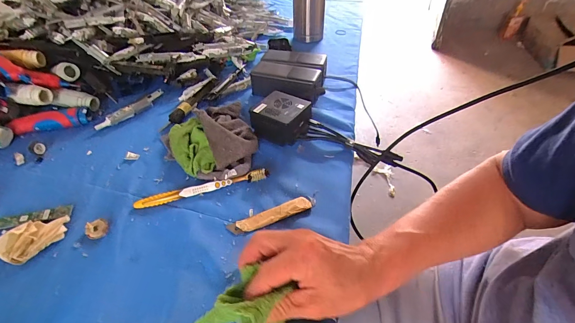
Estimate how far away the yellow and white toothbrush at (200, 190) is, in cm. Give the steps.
Edges: (132, 206), (269, 172)
Real span across the view: about 19.8 cm
Apparent span = sqrt((269 - 132)^2 + (206 - 172)^2) = 141 px
Focal length: about 310 px
Distance = focal length * real span / apparent span = 310 * 19.8 / 141 = 43.5 cm
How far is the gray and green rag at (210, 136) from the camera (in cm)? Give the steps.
Edges: (161, 139), (258, 139)
Real span across the view: about 15.3 cm
Apparent span = 258 - 161 = 97 px
Distance = focal length * real span / apparent span = 310 * 15.3 / 97 = 48.9 cm
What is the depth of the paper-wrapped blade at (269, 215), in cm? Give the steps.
Edges: (230, 231), (310, 200)
Real span across the view: about 11.0 cm
Apparent span = sqrt((310 - 230)^2 + (231 - 200)^2) = 86 px
Distance = focal length * real span / apparent span = 310 * 11.0 / 86 = 39.7 cm
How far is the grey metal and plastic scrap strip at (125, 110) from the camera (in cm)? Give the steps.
Edges: (94, 127), (163, 93)
Real span across the view: about 14.3 cm
Apparent span = sqrt((163 - 94)^2 + (127 - 93)^2) = 77 px
Distance = focal length * real span / apparent span = 310 * 14.3 / 77 = 57.6 cm
